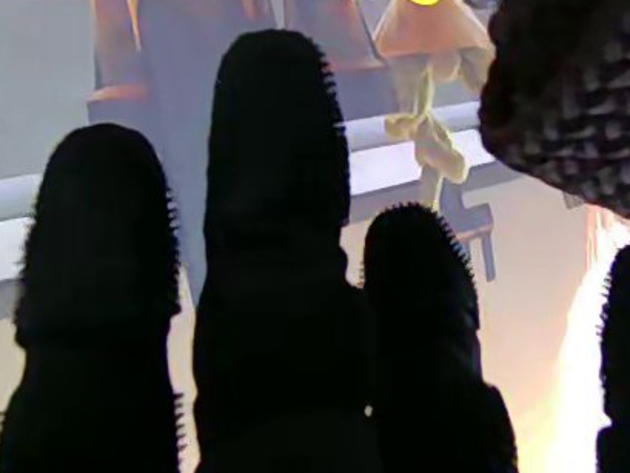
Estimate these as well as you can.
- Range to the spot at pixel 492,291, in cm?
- ~59.2 cm.
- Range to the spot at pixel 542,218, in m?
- ~0.625 m.
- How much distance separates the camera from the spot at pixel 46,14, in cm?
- ~41.7 cm.
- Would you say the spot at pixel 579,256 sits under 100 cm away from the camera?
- Yep.
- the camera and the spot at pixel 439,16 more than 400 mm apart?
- Yep.
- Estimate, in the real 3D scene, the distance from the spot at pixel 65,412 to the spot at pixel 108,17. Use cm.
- ~36.7 cm.
